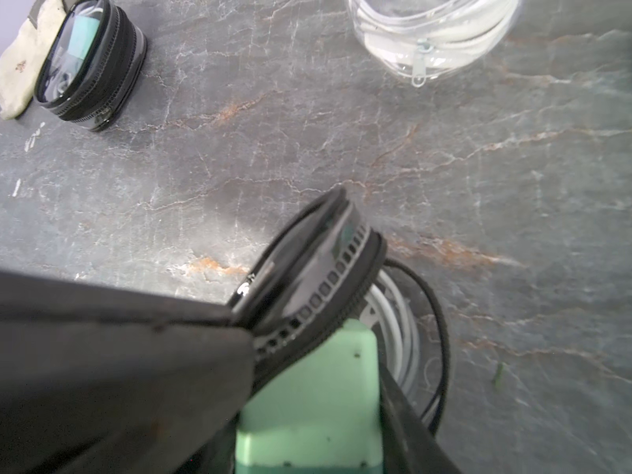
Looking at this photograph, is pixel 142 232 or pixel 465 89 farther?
pixel 142 232

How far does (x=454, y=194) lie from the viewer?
12.7cm

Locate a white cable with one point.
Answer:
[391,322]

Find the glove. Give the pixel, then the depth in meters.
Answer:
(17, 74), 0.310 meters

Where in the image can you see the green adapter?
[309, 413]

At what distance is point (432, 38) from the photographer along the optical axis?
0.120 m

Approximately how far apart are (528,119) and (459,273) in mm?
72

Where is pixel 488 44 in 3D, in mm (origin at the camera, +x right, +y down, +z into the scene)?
(79, -83, 124)

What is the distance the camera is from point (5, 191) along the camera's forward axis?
0.899 feet

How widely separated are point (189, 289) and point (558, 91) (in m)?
0.215

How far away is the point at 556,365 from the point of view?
10.5cm

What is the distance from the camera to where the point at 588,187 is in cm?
11.1

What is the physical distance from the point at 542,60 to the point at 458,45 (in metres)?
0.041

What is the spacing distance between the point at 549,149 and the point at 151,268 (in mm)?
232

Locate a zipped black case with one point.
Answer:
(88, 66)

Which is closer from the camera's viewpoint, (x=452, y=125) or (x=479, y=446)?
(x=479, y=446)

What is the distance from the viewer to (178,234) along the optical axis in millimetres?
179

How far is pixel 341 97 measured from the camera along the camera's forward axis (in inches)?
6.16

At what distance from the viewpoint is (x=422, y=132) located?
0.449ft

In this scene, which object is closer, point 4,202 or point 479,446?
point 479,446

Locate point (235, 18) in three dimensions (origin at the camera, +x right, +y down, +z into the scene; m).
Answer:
(-0.064, -0.159, 0.200)
